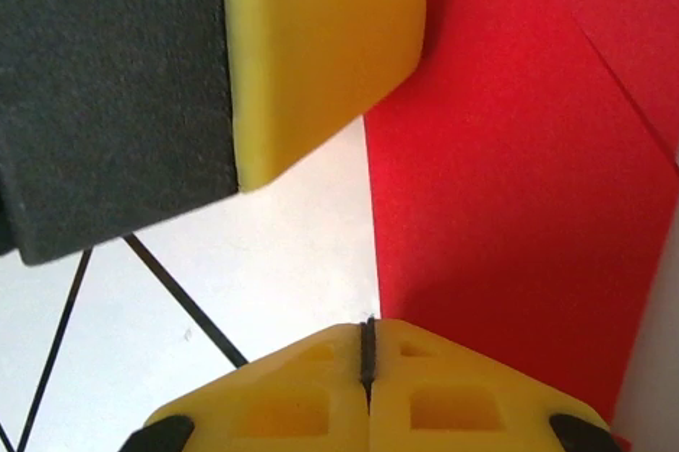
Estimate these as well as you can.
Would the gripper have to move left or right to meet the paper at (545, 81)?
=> Right
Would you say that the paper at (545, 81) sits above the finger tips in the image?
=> Yes
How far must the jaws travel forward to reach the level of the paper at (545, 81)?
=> 17 millimetres
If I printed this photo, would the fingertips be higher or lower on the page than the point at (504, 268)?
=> Lower
